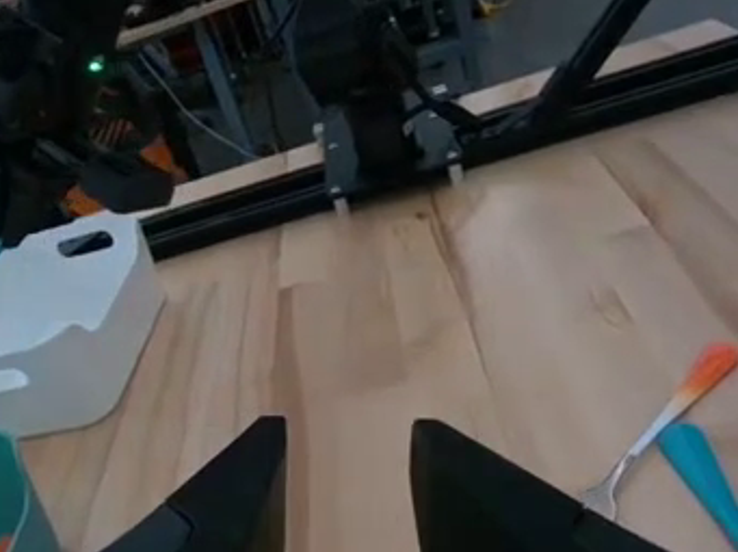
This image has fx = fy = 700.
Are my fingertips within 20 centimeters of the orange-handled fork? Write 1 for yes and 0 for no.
0
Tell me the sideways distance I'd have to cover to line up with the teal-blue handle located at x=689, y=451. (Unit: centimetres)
Right by 17.6 centimeters
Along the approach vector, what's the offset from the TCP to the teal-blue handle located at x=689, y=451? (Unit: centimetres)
19.6 centimeters
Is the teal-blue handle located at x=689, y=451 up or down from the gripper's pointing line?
Down
